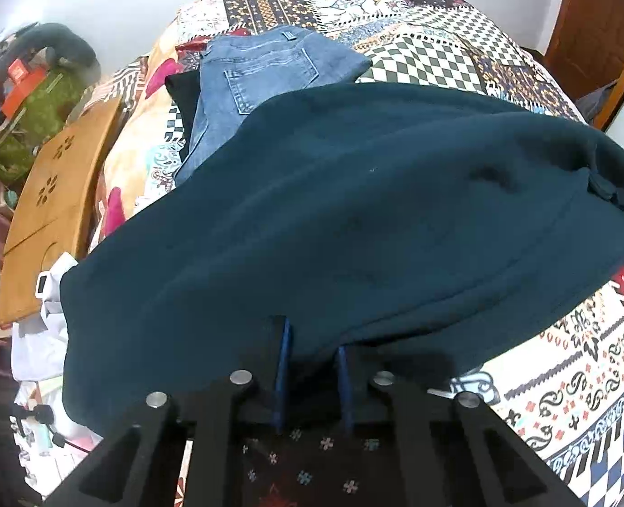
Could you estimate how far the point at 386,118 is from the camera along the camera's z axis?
0.654ft

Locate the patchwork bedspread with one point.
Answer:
(583,380)

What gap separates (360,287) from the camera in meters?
0.127

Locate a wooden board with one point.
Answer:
(58, 203)

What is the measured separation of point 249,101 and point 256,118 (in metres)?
0.115

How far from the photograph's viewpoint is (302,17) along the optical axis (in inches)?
17.33

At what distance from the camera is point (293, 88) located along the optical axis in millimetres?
287

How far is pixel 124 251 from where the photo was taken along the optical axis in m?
0.192

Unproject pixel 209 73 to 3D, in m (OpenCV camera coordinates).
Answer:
(-0.146, -0.257, 0.316)

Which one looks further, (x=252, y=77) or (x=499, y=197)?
(x=252, y=77)

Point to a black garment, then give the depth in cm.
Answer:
(182, 94), 37.0 cm

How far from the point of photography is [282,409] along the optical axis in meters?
0.069

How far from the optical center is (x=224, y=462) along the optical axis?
4.7cm

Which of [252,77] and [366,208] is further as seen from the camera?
[252,77]

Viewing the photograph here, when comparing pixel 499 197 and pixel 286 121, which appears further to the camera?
pixel 286 121

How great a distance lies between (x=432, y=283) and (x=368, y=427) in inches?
2.97

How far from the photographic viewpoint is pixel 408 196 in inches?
5.25

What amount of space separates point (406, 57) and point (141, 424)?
0.365 meters

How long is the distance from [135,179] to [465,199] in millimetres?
349

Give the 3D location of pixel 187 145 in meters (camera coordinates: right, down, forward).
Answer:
(-0.164, -0.143, 0.322)
